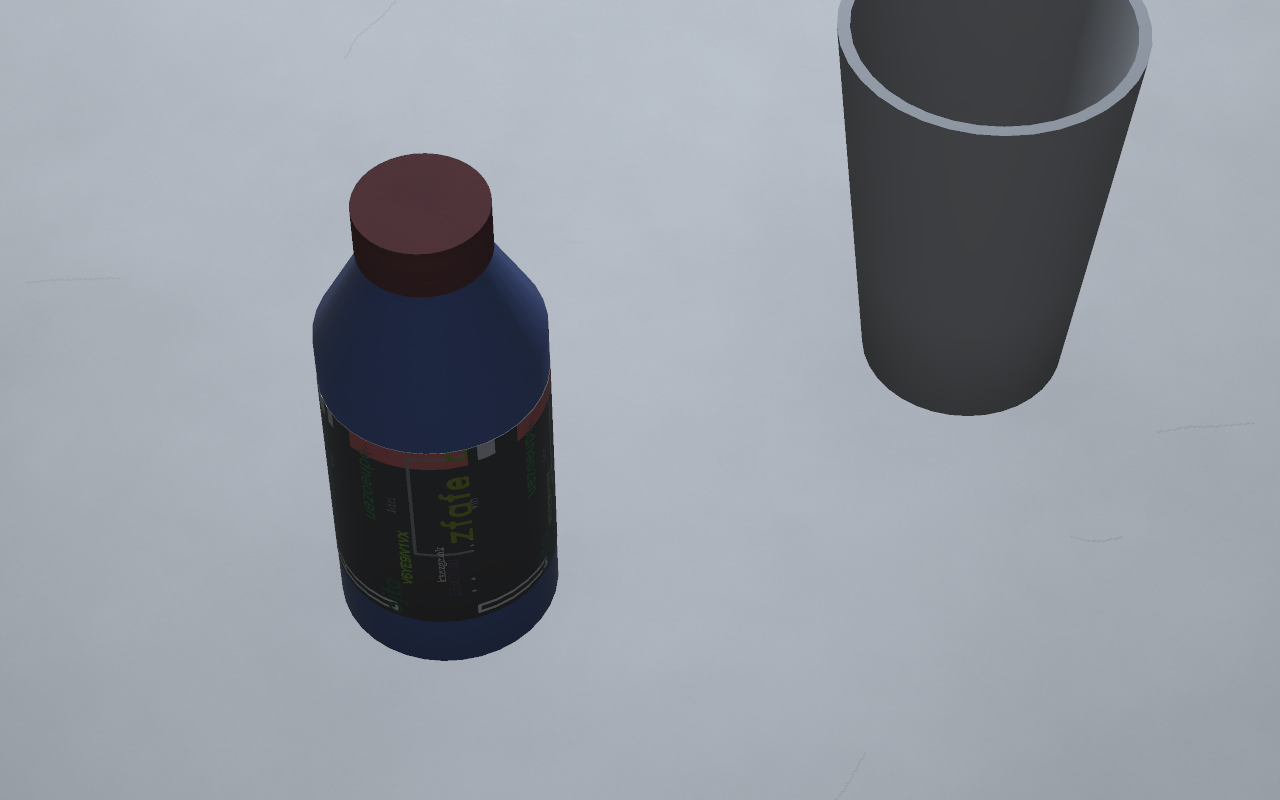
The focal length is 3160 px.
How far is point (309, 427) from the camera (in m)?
0.787
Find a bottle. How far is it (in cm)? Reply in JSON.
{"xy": [437, 418], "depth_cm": 67.5}
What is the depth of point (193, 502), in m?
0.771
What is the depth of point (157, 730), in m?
0.726
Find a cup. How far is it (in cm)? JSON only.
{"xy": [980, 197], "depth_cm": 71.9}
